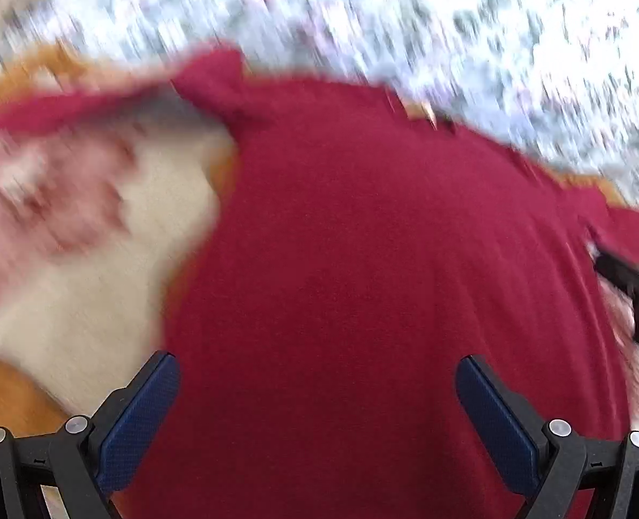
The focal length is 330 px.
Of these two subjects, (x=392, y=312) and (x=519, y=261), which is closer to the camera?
(x=392, y=312)

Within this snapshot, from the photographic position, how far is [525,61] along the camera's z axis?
0.371 metres

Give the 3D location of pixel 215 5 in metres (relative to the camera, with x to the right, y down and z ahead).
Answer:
(-0.142, -0.351, 0.341)

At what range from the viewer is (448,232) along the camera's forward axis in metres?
0.232

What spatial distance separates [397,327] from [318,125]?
212mm

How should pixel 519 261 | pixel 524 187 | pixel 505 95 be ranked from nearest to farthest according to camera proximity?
pixel 519 261 < pixel 524 187 < pixel 505 95

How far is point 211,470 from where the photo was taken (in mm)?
109

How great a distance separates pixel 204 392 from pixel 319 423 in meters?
0.052

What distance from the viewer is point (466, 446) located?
132mm

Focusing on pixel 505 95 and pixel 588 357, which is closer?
pixel 588 357

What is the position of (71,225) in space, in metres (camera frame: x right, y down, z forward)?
(-0.156, -0.023, 0.166)

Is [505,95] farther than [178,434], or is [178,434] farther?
[505,95]

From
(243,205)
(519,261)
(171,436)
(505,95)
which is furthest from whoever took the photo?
(505,95)

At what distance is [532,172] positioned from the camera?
1.187ft

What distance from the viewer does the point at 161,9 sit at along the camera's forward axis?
33.5 centimetres

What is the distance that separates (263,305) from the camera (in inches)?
6.40

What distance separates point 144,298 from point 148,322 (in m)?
0.015

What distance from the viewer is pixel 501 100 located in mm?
400

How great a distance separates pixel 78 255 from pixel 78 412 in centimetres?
8.9

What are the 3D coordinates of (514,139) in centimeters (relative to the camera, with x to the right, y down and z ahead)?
(30.6, -19.1, 43.2)

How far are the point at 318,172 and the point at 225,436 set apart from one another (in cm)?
18.9

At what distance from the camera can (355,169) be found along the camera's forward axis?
0.844 feet

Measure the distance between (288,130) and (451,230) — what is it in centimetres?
16.2
